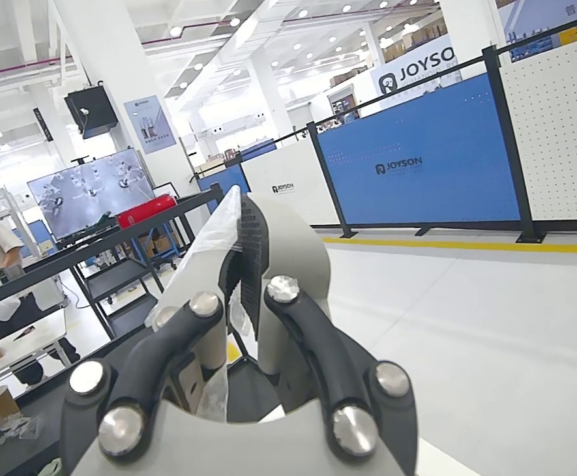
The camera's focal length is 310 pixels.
For the spot at <461, 381> versus the spot at <407, 233>, the deeper object is the spot at <407, 233>.
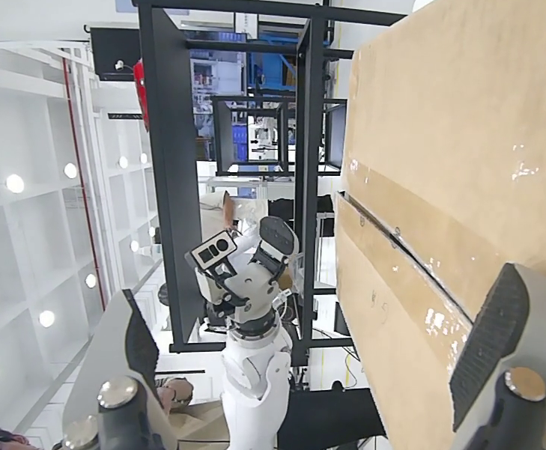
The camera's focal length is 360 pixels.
For the spot at <259, 302> versus the spot at <177, 66>, the deeper object is the spot at <177, 66>.
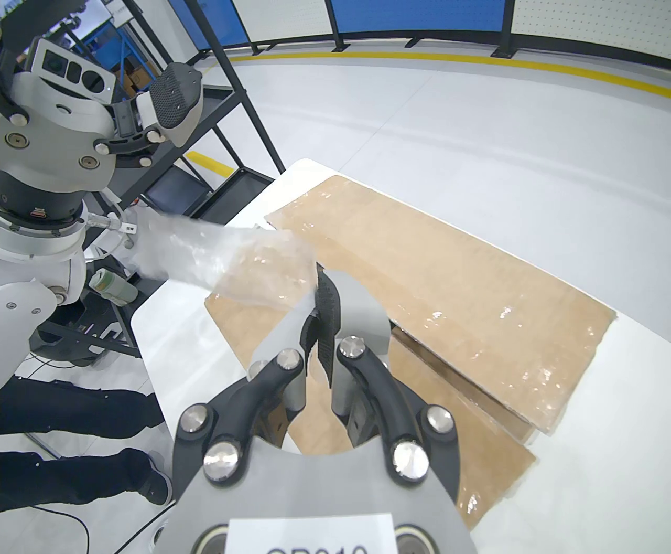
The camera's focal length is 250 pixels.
For the spot at <454, 14> versus the spot at <356, 68>, the deeper object is the spot at <356, 68>.
